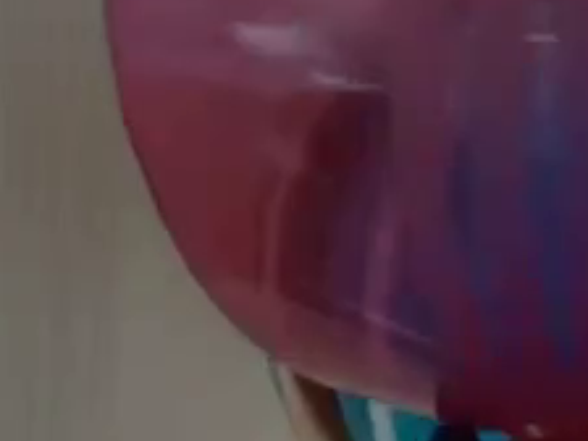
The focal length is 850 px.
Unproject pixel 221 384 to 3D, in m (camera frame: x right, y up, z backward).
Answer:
(-0.022, -0.051, -0.267)

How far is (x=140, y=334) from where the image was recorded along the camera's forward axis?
0.262 meters

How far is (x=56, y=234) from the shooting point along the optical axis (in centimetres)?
25.6

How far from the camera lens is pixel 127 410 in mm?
264

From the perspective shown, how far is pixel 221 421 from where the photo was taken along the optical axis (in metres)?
0.268

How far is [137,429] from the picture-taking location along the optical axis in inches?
10.43

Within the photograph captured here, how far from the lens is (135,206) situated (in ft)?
0.846

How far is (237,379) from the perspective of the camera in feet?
0.879

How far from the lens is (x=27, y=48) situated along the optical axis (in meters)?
0.250

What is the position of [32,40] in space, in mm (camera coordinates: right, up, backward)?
(-69, 48, -250)

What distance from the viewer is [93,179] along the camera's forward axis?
0.256m
